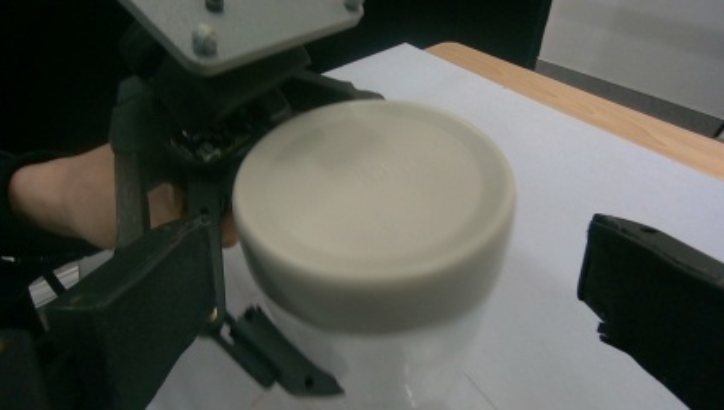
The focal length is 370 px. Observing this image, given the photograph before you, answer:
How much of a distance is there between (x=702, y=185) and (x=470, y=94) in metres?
0.247

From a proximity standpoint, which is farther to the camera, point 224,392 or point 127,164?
point 224,392

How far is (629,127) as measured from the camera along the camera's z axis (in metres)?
0.418

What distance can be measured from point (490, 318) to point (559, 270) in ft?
0.228

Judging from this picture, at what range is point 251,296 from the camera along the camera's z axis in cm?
28.2

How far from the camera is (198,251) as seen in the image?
7.8 cm

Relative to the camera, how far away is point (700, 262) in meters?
0.066

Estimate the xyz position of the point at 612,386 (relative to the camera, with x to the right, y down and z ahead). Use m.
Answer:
(0.148, 0.108, 0.218)

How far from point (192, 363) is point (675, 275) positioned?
0.266 metres

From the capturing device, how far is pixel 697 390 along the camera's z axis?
0.063 m

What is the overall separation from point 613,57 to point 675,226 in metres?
1.797

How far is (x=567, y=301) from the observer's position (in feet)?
0.848

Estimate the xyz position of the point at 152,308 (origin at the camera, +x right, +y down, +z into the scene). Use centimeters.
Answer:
(-3.6, 1.8, 6.4)

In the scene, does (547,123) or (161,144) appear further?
(547,123)

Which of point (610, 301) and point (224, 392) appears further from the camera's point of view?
point (224, 392)

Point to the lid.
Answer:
(376, 205)

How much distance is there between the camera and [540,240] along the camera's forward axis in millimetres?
299

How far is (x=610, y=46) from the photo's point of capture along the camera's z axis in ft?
5.503
